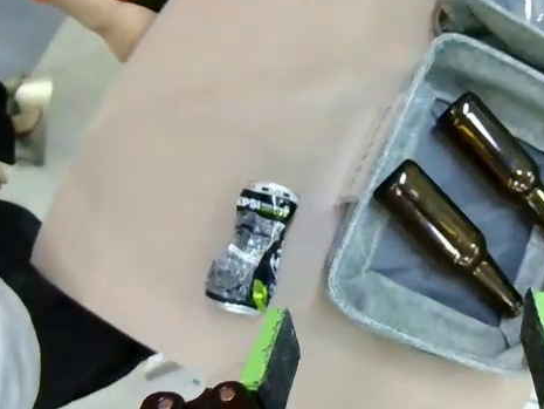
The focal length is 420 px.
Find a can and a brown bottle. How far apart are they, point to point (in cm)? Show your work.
Can: pixel (241, 280), depth ≈ 38.6 cm
Brown bottle: pixel (418, 202), depth ≈ 39.0 cm
Difference across the image ≈ 18.1 cm
Depth difference = 39.0 - 38.6 = 0.4 cm
Total distance = √(difference across the image² + depth difference²) = √(18.1² + 0.4²) = 18.1 cm
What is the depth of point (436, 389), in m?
0.42
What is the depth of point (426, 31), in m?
0.48
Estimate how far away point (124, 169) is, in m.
0.44
